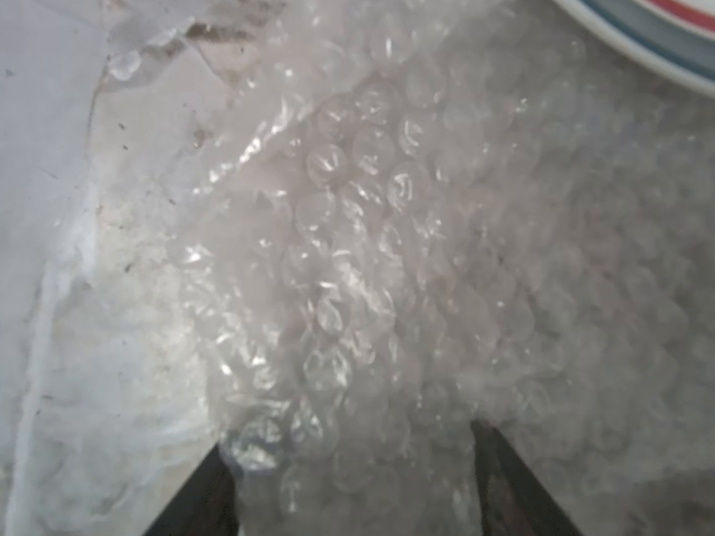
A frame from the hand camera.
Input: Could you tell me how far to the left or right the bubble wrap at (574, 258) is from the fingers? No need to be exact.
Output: 5 centimetres to the right
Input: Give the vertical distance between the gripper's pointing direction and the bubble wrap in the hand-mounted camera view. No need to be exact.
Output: 4 centimetres up
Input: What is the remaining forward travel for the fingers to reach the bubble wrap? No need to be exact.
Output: 2 centimetres
